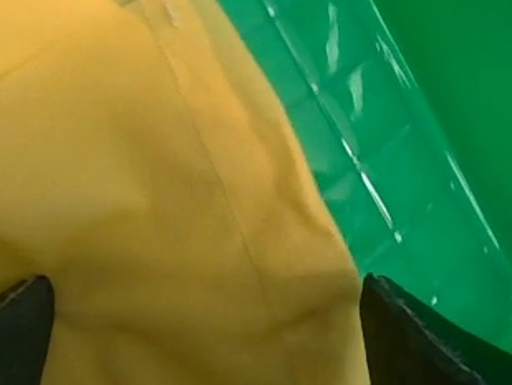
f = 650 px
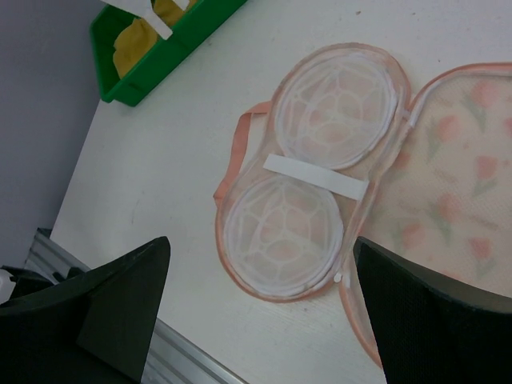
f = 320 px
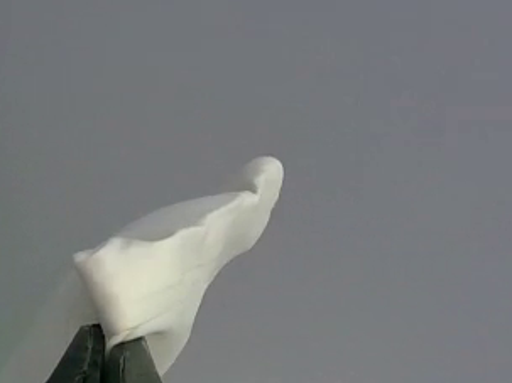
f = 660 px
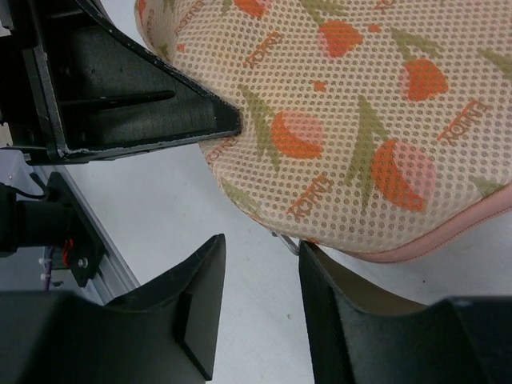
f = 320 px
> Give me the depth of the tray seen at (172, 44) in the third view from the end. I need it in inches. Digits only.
21.3
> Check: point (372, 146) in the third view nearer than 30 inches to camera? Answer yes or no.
yes
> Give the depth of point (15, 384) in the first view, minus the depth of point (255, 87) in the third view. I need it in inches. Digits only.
-10.5
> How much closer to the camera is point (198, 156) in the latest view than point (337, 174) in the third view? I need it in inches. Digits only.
3.6
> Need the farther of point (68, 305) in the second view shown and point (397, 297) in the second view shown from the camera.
point (397, 297) in the second view shown
